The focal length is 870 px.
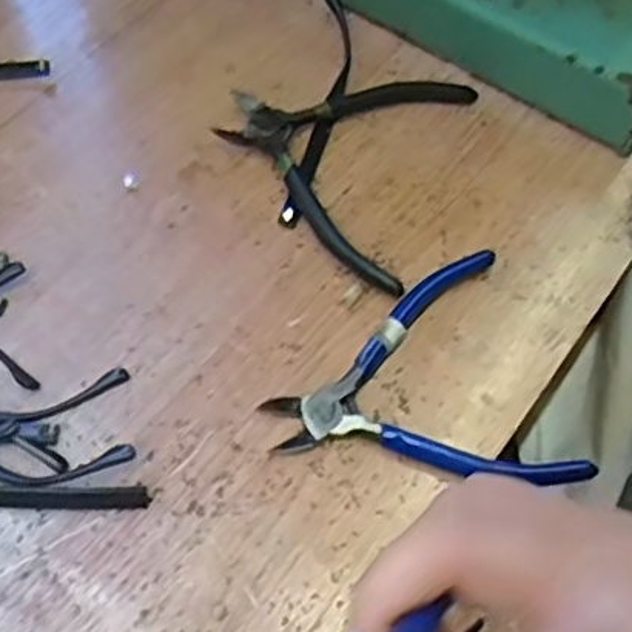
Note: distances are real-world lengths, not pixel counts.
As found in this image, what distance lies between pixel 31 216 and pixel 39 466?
11.8 centimetres

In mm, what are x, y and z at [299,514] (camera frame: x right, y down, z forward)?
(-7, 74, 337)

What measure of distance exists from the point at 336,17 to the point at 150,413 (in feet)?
0.742

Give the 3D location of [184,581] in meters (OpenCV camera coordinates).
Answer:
(-0.048, 0.096, 0.324)

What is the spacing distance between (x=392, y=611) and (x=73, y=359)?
0.201 m

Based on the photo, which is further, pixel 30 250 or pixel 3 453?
pixel 30 250

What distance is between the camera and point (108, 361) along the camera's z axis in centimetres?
36.0

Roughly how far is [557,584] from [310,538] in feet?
0.472

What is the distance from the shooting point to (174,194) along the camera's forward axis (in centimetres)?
39.6

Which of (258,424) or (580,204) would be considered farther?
(580,204)

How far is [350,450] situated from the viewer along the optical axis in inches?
13.73

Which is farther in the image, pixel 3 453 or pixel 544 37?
pixel 544 37

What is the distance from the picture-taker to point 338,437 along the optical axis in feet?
1.144

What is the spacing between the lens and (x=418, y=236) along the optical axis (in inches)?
15.62

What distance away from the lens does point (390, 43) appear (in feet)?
1.485

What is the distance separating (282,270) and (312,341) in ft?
0.121

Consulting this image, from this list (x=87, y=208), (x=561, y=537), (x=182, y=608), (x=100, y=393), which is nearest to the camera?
(x=561, y=537)

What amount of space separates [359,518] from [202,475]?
0.204ft

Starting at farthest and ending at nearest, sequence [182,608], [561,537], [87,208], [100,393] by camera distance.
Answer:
[87,208] > [100,393] > [182,608] > [561,537]

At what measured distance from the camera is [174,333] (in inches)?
14.35

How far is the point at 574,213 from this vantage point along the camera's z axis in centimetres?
40.5

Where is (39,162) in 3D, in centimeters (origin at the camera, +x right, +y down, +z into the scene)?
(-13.1, -7.3, 40.1)

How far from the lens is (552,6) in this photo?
1.316 feet
